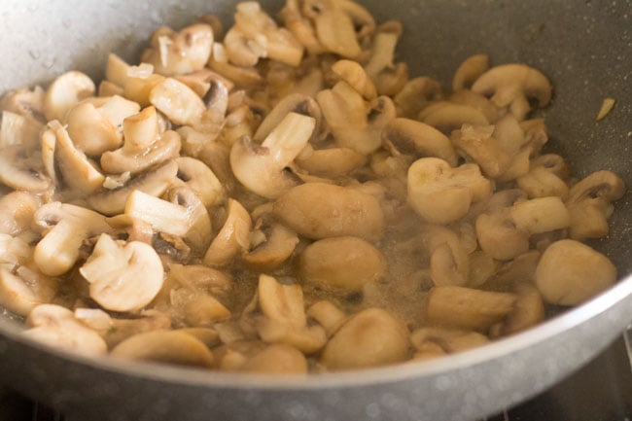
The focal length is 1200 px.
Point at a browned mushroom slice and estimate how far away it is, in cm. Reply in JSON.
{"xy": [136, 183], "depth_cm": 44.4}
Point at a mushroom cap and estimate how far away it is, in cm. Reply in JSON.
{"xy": [330, 212], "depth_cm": 43.1}
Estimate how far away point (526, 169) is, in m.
0.463
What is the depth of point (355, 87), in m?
0.481
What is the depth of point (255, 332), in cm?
40.1
